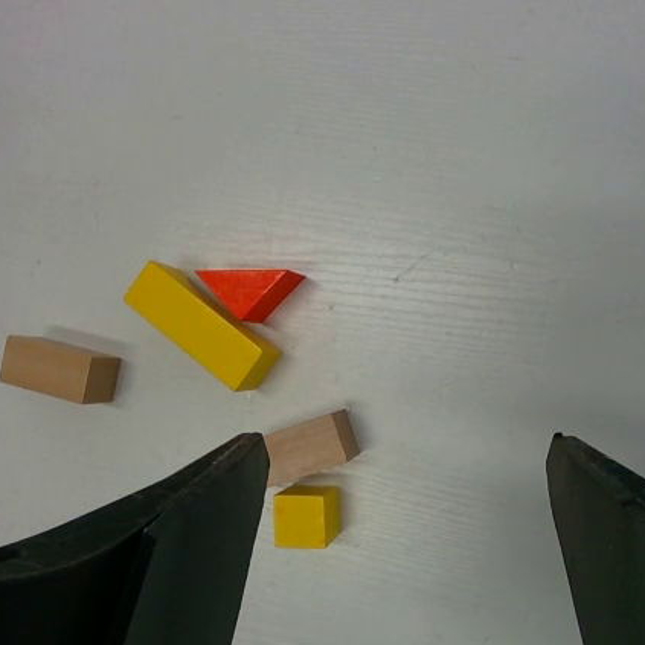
Tell me: right or left, which way does the plain tan cuboid have to move to be centred across the width of the photo? -> Right
Looking at this image, is the long yellow wooden bar placed to the right or the left of the shorter tan block near <310, 447>? -> Left
To get the plain tan cuboid over to the tiny yellow cube near <305, 516>, would it have to go right or left in the image? -> Right
Looking at this image, is the plain tan cuboid narrow enough for a gripper whose fingers open to 1 cm? True or false? -> False
If the robot picked up the shorter tan block near <310, 447>, which way would it have to carry it in the image to reach the long yellow wooden bar, down or up? -> Up
The long yellow wooden bar remains still. In the picture, must the tiny yellow cube near <305, 516> travel down or up to get to it? -> Up
To drag the tiny yellow cube near <305, 516> across to the plain tan cuboid, does it go up or down in the image? -> Up
